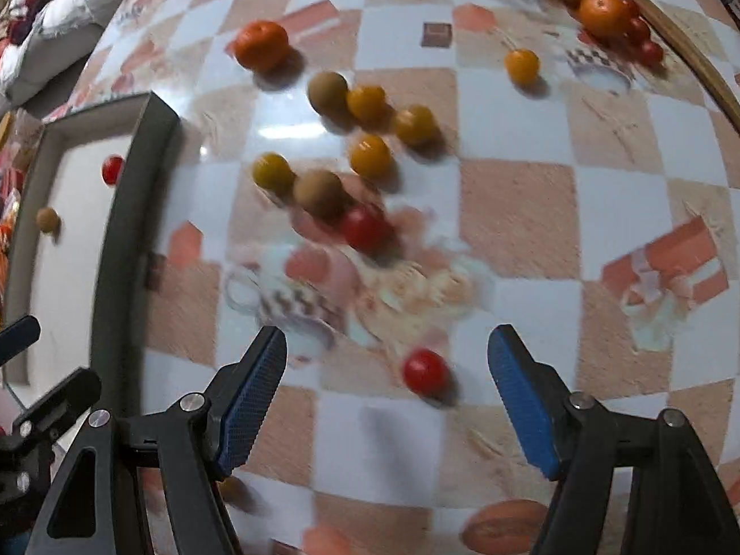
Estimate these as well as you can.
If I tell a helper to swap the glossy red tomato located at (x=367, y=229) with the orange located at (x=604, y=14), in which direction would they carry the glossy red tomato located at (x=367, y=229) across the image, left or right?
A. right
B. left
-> A
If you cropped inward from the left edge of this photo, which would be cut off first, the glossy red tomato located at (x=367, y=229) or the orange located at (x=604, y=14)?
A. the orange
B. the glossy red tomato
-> B
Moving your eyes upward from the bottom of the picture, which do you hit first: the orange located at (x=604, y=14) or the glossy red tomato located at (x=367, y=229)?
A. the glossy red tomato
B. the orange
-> A
